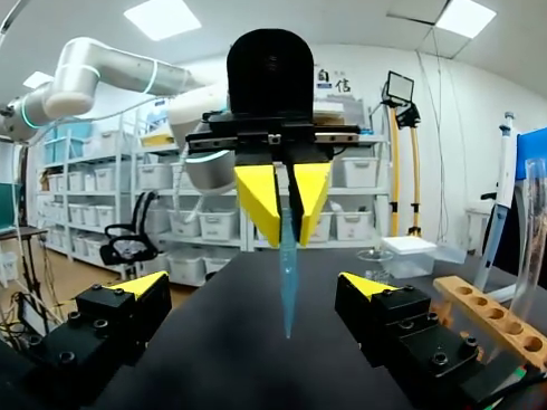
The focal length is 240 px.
Question: does the spot at (363, 34) sit further than 4.7 m away from the lens
(yes/no)
Answer: No.

Question: How much farther away does the spot at (416, 167) sit than the spot at (256, 253) (m)? No need to be exact. Just the number.
Answer: 1.1

Question: Find the depth of the spot at (327, 278). (Unit: m) No need to be exact. Just the number.
Answer: 0.5

